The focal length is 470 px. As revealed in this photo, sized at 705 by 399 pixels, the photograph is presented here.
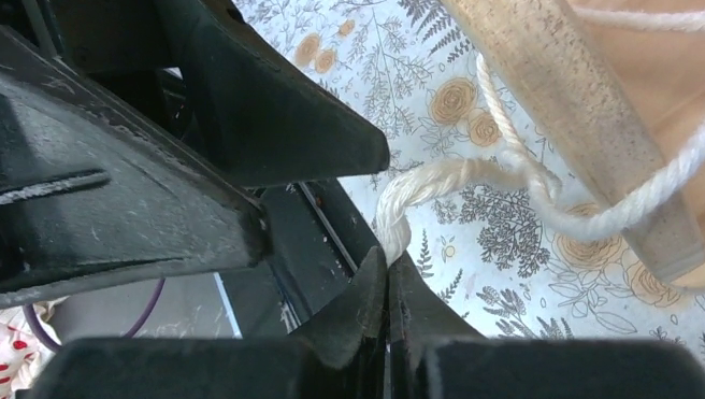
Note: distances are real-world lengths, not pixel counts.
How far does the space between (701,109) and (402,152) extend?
0.234 metres

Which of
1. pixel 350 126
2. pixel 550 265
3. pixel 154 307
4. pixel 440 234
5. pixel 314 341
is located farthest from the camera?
pixel 154 307

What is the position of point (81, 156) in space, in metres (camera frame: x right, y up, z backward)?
(-0.057, 0.009, -0.102)

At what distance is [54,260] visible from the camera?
120 mm

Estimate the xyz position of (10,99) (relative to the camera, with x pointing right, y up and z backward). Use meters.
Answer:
(-0.073, 0.021, -0.105)

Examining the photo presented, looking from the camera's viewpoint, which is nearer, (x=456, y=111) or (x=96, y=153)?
(x=96, y=153)

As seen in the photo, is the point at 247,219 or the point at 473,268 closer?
the point at 247,219

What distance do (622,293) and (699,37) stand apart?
0.441ft

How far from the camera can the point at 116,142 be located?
96 millimetres

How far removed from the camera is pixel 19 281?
0.117 meters

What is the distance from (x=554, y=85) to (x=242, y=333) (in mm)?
393

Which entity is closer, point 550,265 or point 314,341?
point 314,341

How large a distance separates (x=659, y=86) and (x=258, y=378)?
0.592 feet

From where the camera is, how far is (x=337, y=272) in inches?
14.66

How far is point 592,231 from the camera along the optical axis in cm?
10.0

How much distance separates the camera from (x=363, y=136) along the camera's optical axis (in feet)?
0.481

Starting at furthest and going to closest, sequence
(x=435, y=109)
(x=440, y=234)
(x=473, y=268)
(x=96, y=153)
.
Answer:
(x=435, y=109)
(x=440, y=234)
(x=473, y=268)
(x=96, y=153)

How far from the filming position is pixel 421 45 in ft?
1.275

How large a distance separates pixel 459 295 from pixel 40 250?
0.767ft

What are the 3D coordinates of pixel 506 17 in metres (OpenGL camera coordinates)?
(0.027, 0.032, -0.080)

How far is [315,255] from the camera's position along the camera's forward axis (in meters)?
0.396

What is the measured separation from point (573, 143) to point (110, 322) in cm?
64.7

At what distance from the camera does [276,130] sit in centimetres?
16.1
